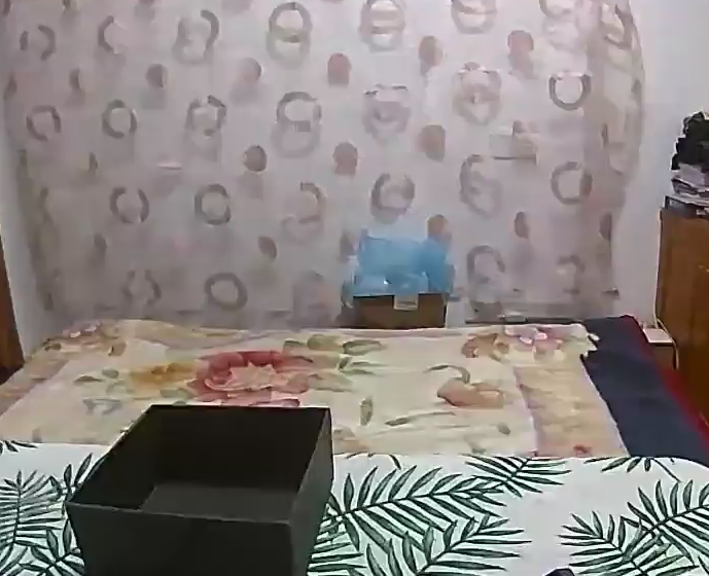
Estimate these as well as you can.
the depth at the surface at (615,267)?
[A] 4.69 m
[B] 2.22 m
B
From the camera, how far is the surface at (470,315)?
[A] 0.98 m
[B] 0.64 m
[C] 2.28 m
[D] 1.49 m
C
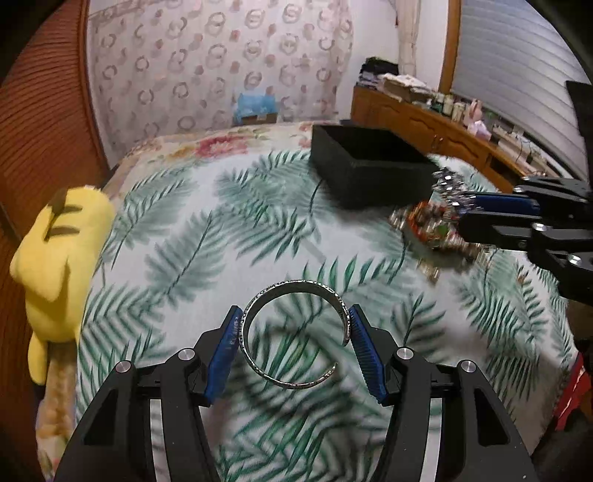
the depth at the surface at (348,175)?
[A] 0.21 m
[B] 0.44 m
A
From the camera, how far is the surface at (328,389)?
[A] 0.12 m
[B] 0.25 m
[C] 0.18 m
A
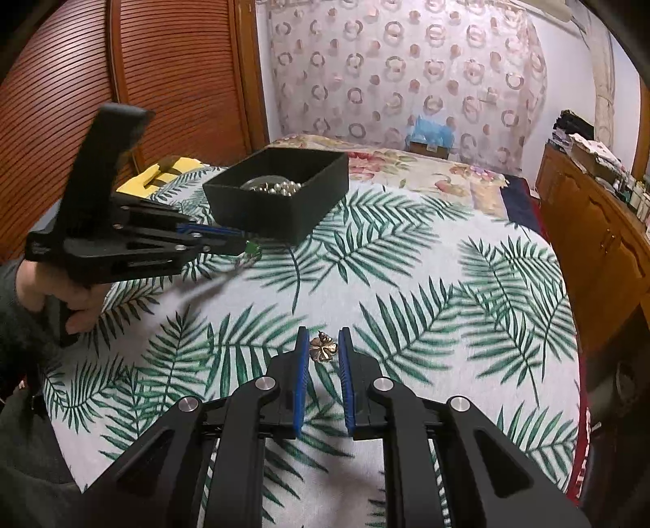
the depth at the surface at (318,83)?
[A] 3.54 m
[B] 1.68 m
B
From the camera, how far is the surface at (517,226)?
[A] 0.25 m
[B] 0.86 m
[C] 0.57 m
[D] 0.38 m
A
